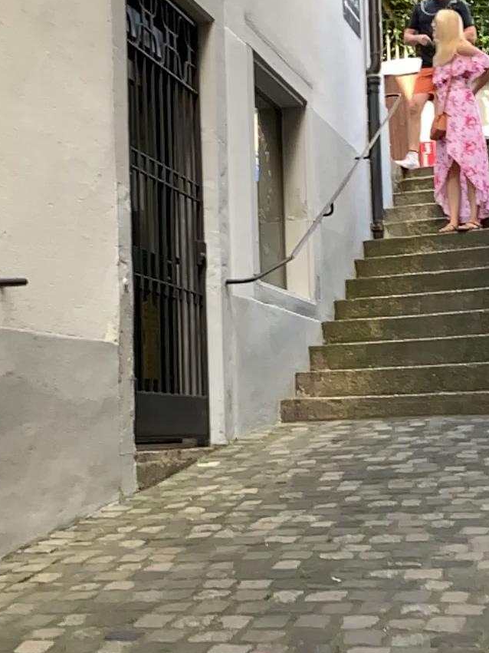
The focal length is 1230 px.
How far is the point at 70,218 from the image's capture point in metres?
4.41

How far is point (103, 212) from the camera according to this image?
4685mm

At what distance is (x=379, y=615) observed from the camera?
2841mm

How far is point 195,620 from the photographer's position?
293 centimetres

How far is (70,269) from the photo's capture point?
4.40 meters

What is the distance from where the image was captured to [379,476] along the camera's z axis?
4648 millimetres

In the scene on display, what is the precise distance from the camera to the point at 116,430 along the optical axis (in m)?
4.75

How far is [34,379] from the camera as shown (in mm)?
4131

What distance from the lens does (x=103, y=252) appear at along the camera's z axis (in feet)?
15.3
